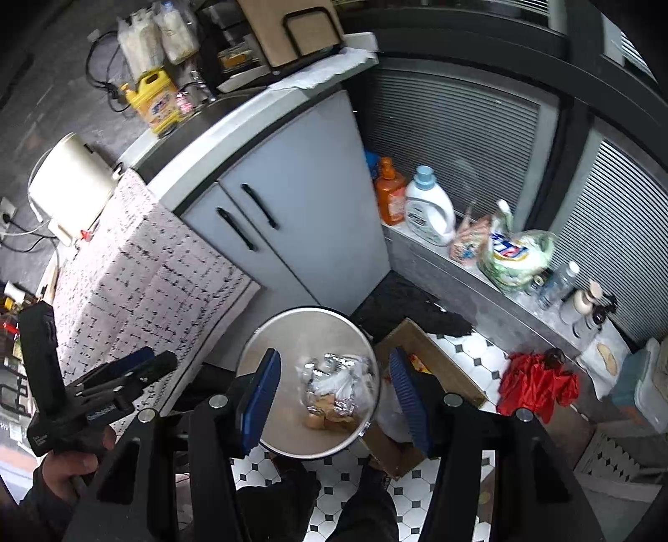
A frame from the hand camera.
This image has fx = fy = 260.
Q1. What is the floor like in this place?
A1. The floor has white tiles with small black accents.

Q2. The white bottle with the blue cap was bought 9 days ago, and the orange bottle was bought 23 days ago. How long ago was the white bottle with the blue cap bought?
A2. It was bought 9 days ago.

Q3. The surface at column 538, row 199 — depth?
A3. 436 millimeters.

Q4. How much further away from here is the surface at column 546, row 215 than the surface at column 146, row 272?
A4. 103 millimeters.

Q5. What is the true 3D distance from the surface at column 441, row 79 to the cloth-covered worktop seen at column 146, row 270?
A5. 679 millimeters.

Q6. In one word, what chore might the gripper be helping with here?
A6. Cleaning

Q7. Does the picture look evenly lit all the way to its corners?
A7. No, some of the corners and edges look darker than the middle.

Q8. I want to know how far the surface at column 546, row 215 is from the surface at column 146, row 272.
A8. 832 millimeters.

